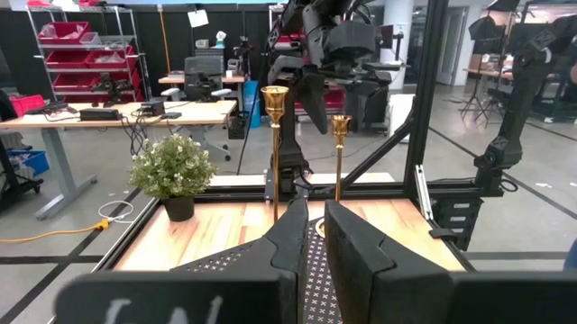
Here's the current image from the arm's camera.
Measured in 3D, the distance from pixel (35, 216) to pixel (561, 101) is 7.18 meters.
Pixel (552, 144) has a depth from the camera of 4.04 meters.
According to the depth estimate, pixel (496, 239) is 2.12 meters from the camera.
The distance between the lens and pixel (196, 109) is 2.52 meters.
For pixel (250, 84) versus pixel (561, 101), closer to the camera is pixel (250, 84).
